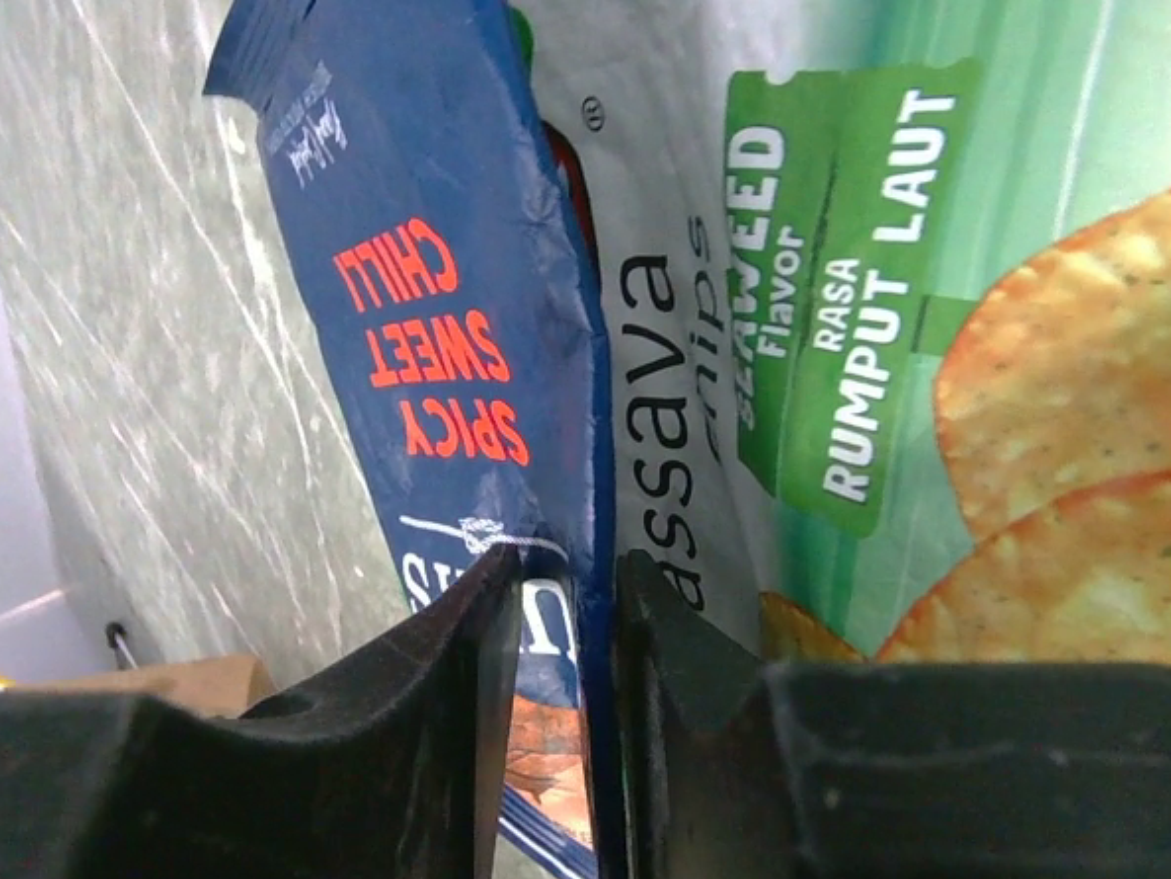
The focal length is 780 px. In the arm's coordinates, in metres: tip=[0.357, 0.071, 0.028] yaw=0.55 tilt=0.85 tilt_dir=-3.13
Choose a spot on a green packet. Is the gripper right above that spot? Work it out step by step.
Green packet: pixel (901, 336)
Where the gripper would land: (583, 556)
Error right in the image ≈ 0.056 m
Error up in the image ≈ 0.059 m
Image right, in the arm's axes = (cos(yaw), sin(yaw)) = (cos(0.55), sin(0.55)) = (0.853, 0.523)
Image up, in the arm's axes = (-sin(yaw), cos(yaw)) = (-0.523, 0.853)
Move = error right * image right + error up * image up = 0.056 * (0.853, 0.523) + 0.059 * (-0.523, 0.853) = (0.017, 0.080) m
Goal = tip + move = (0.357, 0.071) + (0.017, 0.080) = (0.374, 0.151) m
Length of the move = sqrt(0.017^2 + 0.080^2) = 0.082 m
Lined up (within 0.02 m)? 0.082 >= 0.02, so no
